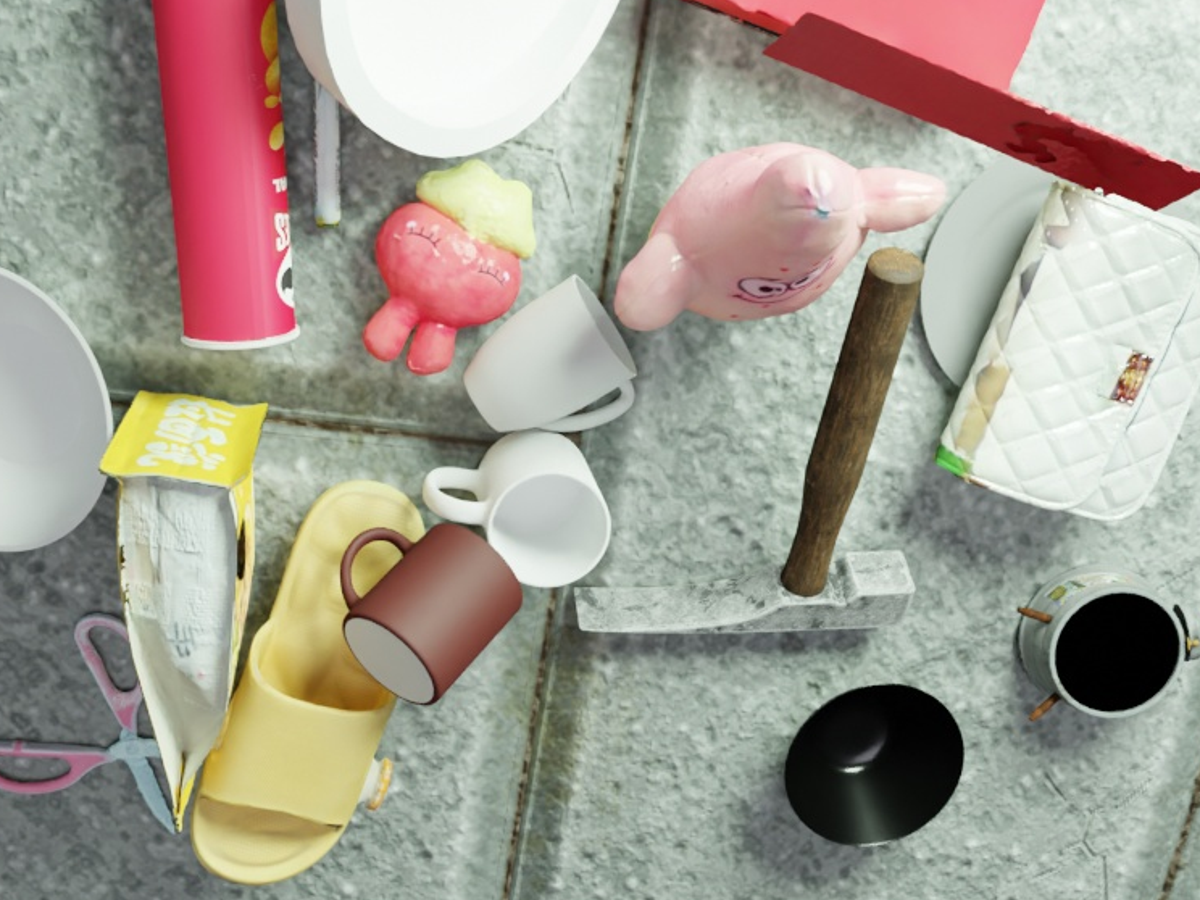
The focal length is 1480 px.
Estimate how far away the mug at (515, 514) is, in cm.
91.5
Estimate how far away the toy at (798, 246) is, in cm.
80.0
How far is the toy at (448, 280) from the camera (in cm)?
88.6
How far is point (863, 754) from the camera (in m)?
0.99
